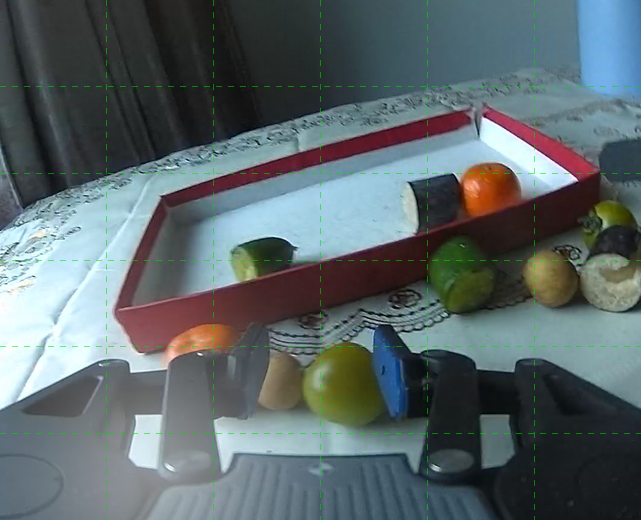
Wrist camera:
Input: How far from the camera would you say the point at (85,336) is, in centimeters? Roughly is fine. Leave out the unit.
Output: 28
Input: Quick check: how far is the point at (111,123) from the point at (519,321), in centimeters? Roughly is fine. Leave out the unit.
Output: 88
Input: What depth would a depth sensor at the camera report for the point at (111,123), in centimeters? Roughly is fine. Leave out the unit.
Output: 83
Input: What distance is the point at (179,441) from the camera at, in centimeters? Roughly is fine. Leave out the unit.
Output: 7
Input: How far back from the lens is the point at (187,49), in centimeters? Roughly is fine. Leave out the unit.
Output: 110
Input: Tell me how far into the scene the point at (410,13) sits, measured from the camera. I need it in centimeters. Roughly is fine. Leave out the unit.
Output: 104
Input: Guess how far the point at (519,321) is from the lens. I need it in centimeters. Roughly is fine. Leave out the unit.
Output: 21
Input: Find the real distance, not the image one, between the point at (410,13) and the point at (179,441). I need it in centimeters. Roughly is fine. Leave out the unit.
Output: 121
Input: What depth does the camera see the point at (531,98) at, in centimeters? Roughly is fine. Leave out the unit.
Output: 52
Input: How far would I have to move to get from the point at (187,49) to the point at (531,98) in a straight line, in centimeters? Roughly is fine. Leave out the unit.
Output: 94
